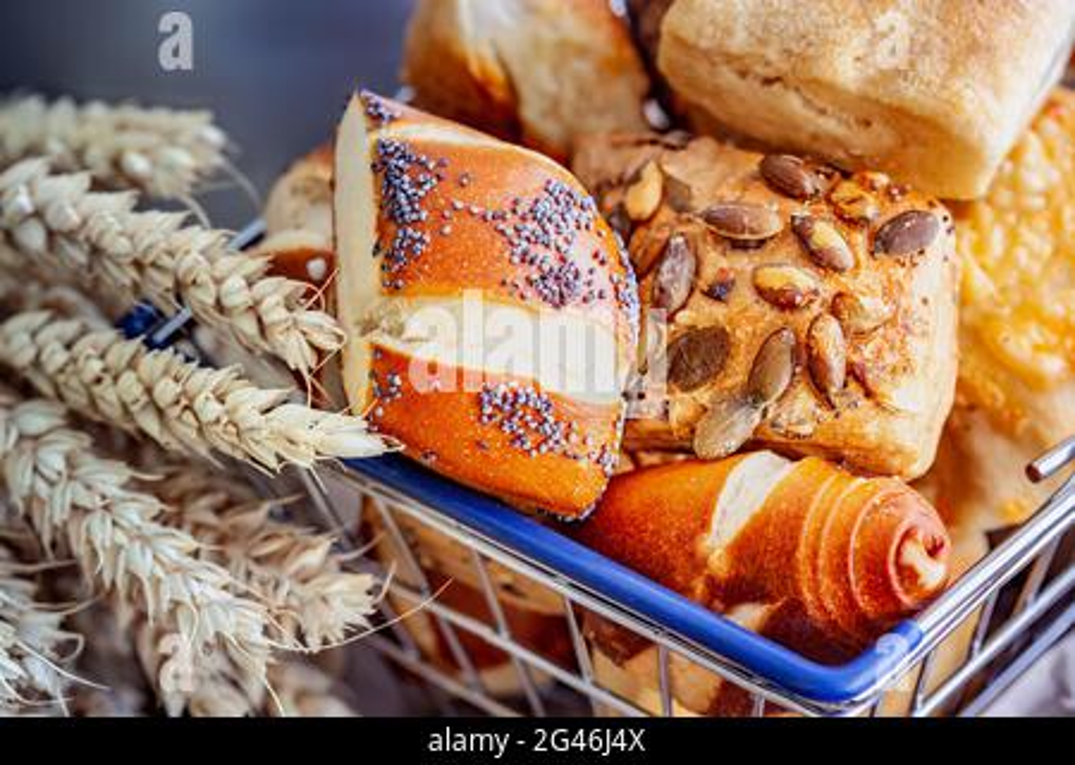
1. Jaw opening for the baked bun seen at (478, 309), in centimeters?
Around 5.3 cm, I'd say.
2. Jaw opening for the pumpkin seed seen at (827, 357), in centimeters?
Around 0.7 cm, I'd say.
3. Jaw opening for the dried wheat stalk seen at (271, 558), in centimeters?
Around 1.5 cm, I'd say.
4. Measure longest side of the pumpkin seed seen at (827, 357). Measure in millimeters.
My estimate is 16 mm.
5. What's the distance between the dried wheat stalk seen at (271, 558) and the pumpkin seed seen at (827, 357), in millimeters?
roughly 115 mm
